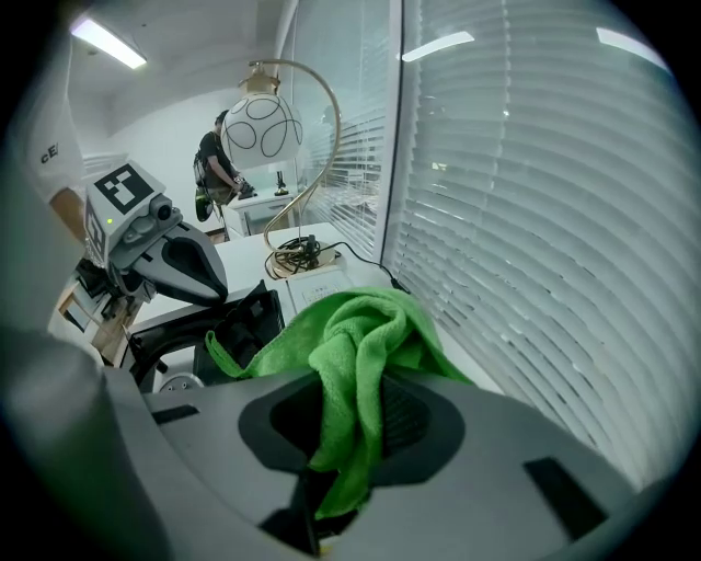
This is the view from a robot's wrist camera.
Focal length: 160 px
What's the depth to the stove located at [236, 323] (cm)?
13.7 centimetres
Which of the cloth located at [351, 339] or pixel [489, 224] is the shorter distance from the camera?
the cloth located at [351, 339]
Give the depth of pixel [416, 147] relative to the camera. (in cm)
22.6 centimetres
Pixel [389, 235] is how far from the camera (cm)?
34.0 centimetres
Quick sanity check: pixel [299, 283] more than 10 centimetres out from the camera? (yes/no)
yes
Which is nearest the camera out of pixel [365, 342] and pixel [254, 254]?
pixel [365, 342]
